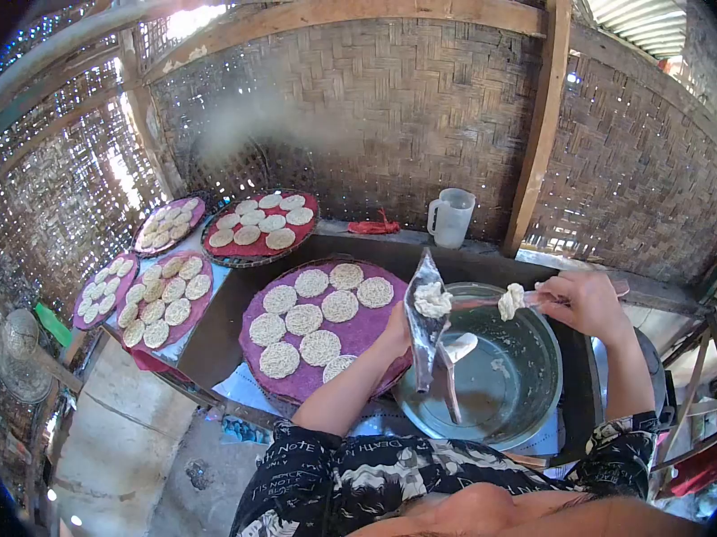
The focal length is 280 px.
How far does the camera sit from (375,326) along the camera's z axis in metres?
0.564

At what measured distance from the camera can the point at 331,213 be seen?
1.023 m

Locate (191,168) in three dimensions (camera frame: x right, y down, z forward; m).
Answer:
(-0.741, -0.441, 0.996)

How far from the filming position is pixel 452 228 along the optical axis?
0.818 m

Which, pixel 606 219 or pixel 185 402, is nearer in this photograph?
pixel 606 219

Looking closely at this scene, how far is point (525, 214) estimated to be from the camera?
0.675 metres

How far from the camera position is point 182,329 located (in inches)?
21.22

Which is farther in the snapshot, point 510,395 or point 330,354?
point 510,395

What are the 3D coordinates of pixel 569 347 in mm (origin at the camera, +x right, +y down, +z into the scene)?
(521, 198, 513)

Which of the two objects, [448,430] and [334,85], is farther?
[334,85]

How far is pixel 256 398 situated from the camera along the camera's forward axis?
652 mm

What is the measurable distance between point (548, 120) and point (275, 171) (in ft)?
2.831

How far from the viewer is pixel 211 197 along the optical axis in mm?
996

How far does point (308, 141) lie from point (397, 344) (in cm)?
70.0

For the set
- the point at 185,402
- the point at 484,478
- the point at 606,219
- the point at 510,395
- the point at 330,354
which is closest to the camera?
the point at 484,478

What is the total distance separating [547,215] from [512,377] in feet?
1.788

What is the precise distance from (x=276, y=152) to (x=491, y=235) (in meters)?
0.801

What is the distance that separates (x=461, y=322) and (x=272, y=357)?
0.501m

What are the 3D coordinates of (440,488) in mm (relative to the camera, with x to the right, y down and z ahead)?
(83, 231, 209)

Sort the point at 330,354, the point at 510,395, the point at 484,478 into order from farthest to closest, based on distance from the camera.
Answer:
the point at 510,395 → the point at 330,354 → the point at 484,478

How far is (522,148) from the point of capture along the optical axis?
0.623 metres

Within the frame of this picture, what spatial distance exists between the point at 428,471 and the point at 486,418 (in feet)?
1.431

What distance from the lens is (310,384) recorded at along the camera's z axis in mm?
476
